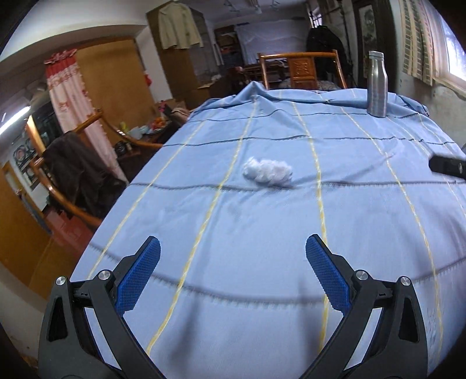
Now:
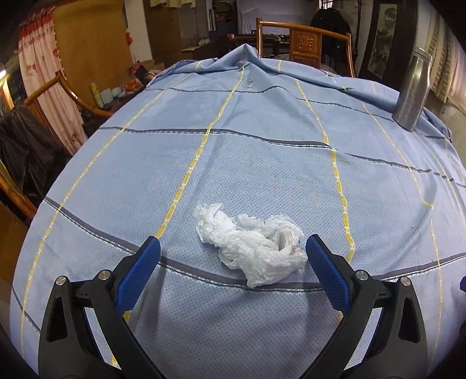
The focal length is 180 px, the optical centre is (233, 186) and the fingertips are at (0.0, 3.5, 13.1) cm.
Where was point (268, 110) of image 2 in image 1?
[274, 125]
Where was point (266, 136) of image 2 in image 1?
[272, 137]
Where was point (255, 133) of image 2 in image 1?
[266, 137]
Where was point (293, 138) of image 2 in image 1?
[288, 136]
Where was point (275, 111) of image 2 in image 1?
[278, 125]
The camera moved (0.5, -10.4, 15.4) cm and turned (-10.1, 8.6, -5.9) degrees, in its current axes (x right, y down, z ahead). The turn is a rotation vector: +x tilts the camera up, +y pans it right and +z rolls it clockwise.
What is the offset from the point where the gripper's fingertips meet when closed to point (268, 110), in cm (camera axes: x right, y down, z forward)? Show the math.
Match in image 1: (274, 125)
Lens distortion: small
Corrected for the turn = (274, 125) rotated by (10.1, -8.6, 5.9) degrees = (256, 93)
Parallax in y = 93 - 110 = -17 px
Pixels from centre = 93 - 186 = -93 px
Depth = (focal length × move down - pixels from centre × move ahead) / parallax = (180 × (-10.4) - (-93) × 15.4) / (-17) = (-1872 - (-1432.2)) / (-17) = -439.8 / (-17) = 25.9 cm
Right of the camera ≈ 5.5 cm
Down from the camera ≈ -11.8 cm
From the fingertips = (right, down, depth) - fingertips = (5.5, -11.8, 25.9) - (0.0, 3.5, 13.1) = (5.5, -15.3, 12.8) cm
Would the fingertips close on that exact spot? no
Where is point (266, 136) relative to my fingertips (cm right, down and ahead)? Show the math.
Match in image 1: (272, 137)
Lens distortion: small
Corrected for the turn = (272, 137) rotated by (10.1, -8.6, 5.9) degrees = (253, 106)
Parallax in y = 106 - 136 = -30 px
Pixels from centre = 106 - 186 = -80 px
Depth = (focal length × move down - pixels from centre × move ahead) / parallax = (180 × (-10.4) - (-80) × 15.4) / (-30) = (-1872 - (-1232)) / (-30) = -640 / (-30) = 21.3 cm
Right of the camera ≈ 4.0 cm
Down from the camera ≈ -6.2 cm
From the fingertips = (right, down, depth) - fingertips = (4.0, -6.2, 21.3) - (0.0, 3.5, 13.1) = (4.0, -9.7, 8.2) cm
Would the fingertips close on that exact spot? no
